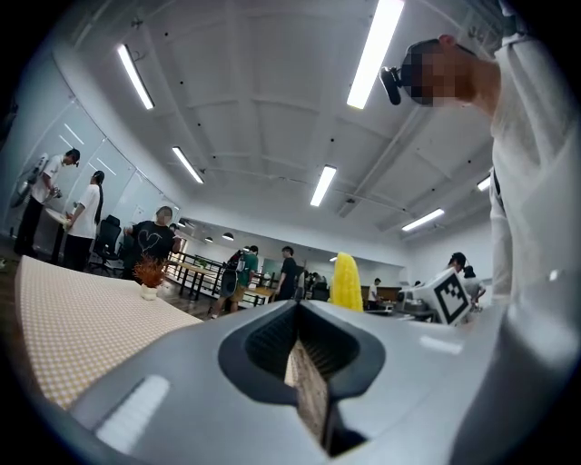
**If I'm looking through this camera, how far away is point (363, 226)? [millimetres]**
Roughly 4336 millimetres.

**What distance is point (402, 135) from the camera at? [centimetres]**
I'd say 164.3 centimetres.

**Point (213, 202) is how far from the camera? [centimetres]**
Its depth is about 413.0 centimetres.

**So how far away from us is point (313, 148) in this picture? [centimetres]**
Estimated at 256.2 centimetres.

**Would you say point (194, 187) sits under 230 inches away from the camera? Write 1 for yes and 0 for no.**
1

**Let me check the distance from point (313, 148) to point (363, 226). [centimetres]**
Somewhere around 306.3 centimetres.

